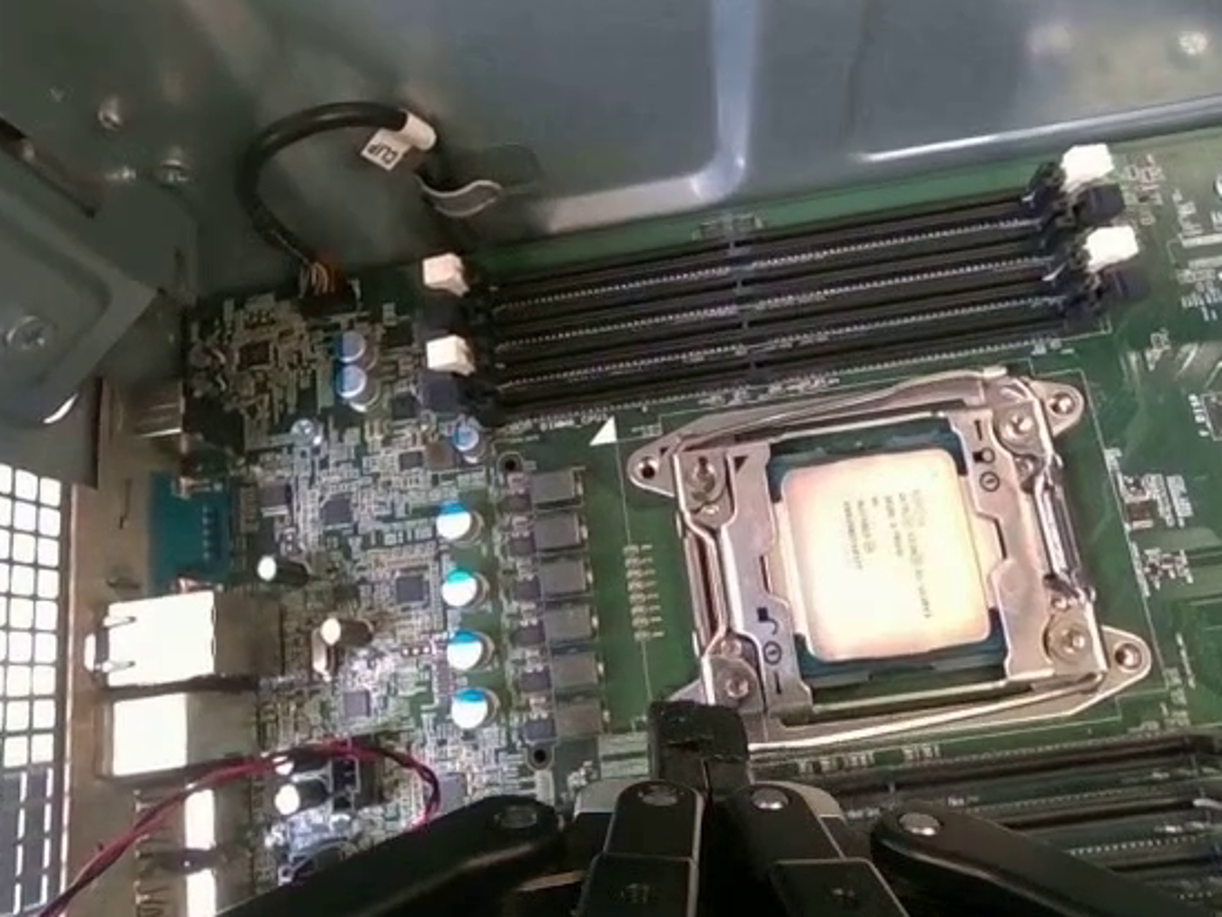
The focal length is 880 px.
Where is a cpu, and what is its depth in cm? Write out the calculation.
Pixel: (887, 555)
Edge pixels: (867, 457), (900, 655)
Size in the image = √((900 - 867)² + (655 - 457)²) = 201 px
True size ≈ 4.2 cm
Depth = focal length · true size / size in the image = 880 · 4.2 / 201 = 18.4 cm
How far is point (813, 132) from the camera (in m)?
0.193
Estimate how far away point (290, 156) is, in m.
0.175
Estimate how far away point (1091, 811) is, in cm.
17.2
